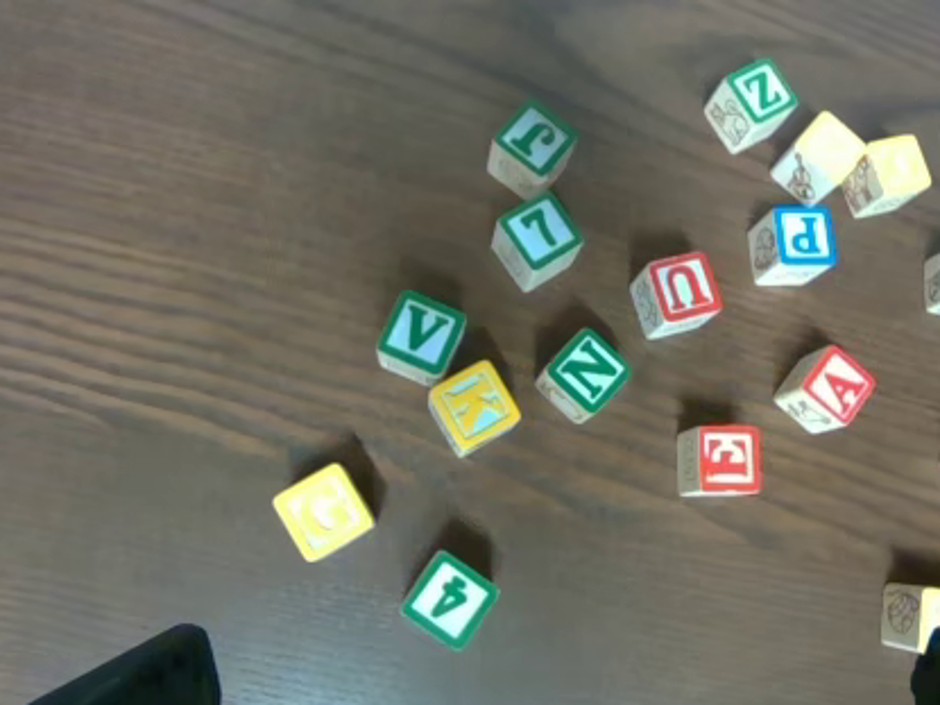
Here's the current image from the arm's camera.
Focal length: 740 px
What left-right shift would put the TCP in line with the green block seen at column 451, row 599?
left: 4.4 cm
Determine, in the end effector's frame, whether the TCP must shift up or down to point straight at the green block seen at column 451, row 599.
down
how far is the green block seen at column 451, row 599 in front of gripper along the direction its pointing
~16.5 cm
